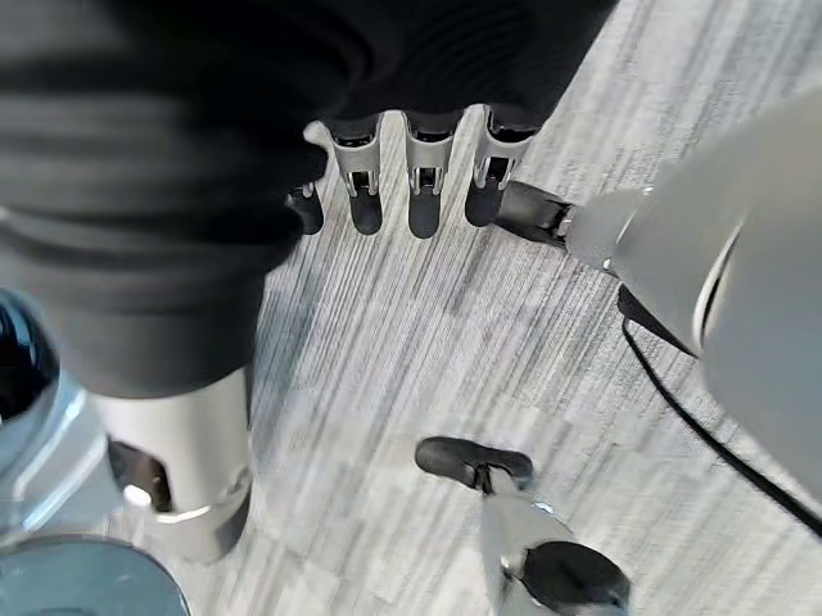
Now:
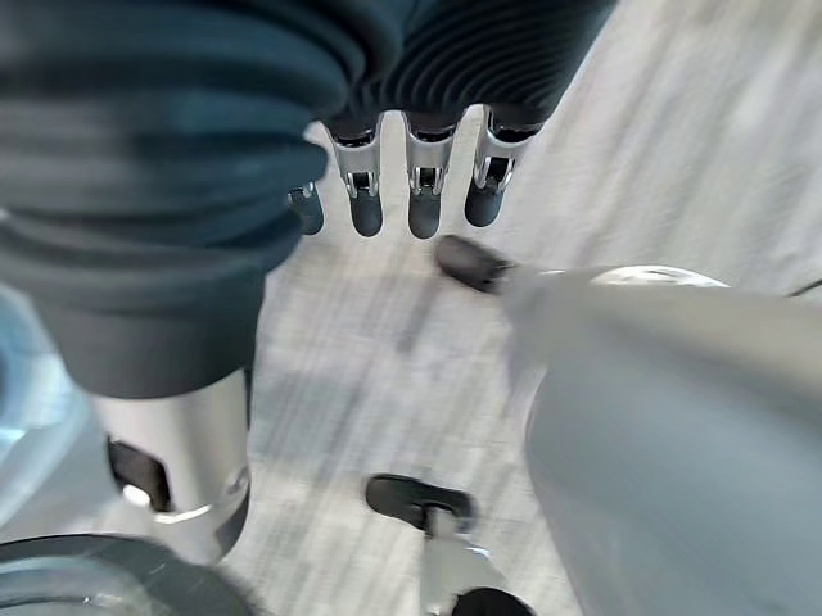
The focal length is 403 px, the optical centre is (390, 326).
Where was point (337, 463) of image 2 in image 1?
[386, 427]
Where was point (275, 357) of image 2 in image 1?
[318, 325]
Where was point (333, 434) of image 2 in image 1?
[381, 398]
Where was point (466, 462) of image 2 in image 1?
[520, 423]
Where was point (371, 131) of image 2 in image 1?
on the gripper
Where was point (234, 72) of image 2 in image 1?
on the gripper
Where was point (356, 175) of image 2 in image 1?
on the gripper
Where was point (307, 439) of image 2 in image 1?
[355, 404]
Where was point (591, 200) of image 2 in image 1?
[661, 131]
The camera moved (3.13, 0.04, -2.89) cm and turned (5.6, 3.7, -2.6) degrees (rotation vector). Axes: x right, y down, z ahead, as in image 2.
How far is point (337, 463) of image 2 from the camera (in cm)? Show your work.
Same point in image 1: (386, 427)
Lens distortion: small
Without the rotation = (386, 427) rotated by (-5.6, -3.7, 2.6) degrees = (354, 470)
Shift in x = 354 − 337 = 17 px
Pixels from centre = 354 − 390 = -36 px
Depth = (focal length × move right − pixels from centre × move ahead) / shift = (403 × 3.13 − (-36) × (-2.89)) / 17 = (1261.39 − 104.04) / 17 = 1157.35 / 17 = 68.1 cm
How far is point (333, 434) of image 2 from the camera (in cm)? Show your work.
Same point in image 1: (381, 398)
Lens distortion: small
Without the rotation = (381, 398) rotated by (-5.6, -3.7, 2.6) degrees = (350, 439)
Shift in x = 350 − 333 = 17 px
Pixels from centre = 350 − 390 = -40 px
Depth = (focal length × move right − pixels from centre × move ahead) / shift = (403 × 3.13 − (-40) × (-2.89)) / 17 = (1261.39 − 115.6) / 17 = 1145.79 / 17 = 67.4 cm
